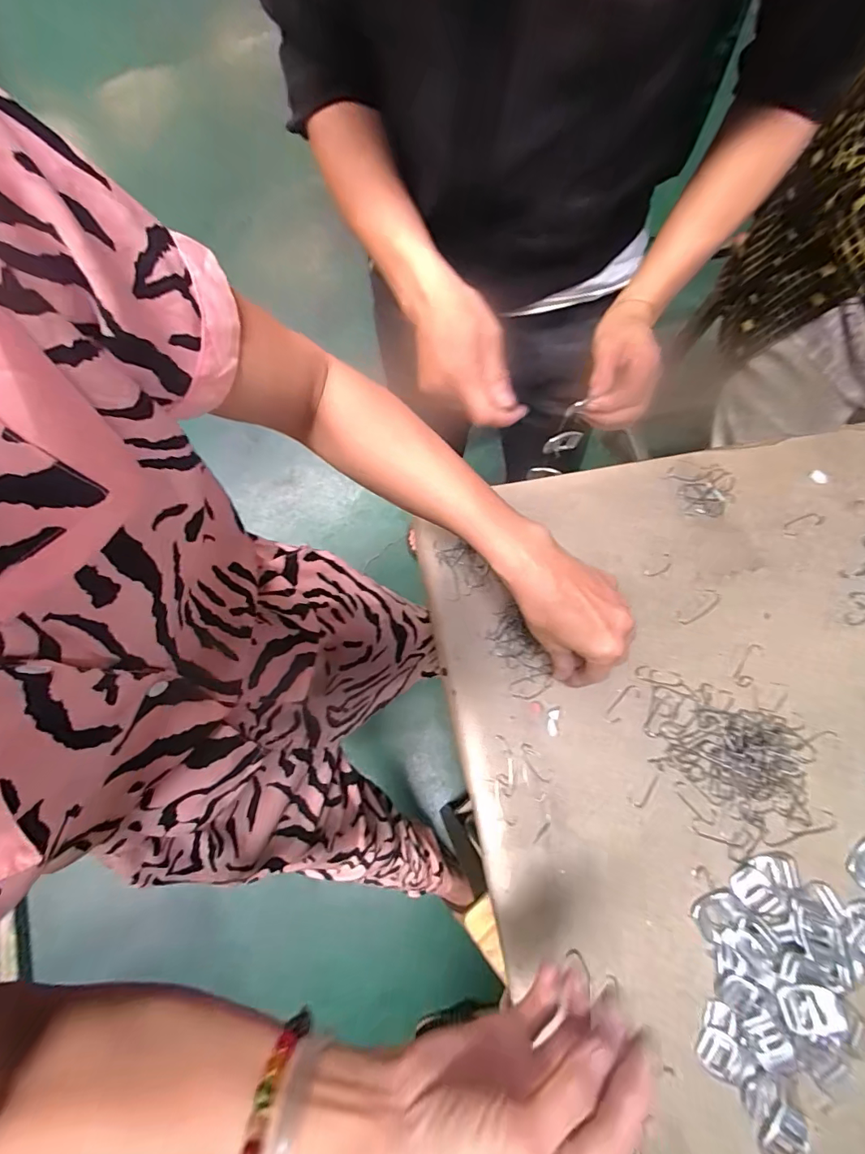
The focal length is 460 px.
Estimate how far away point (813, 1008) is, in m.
0.330
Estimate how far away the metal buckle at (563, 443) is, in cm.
47.3
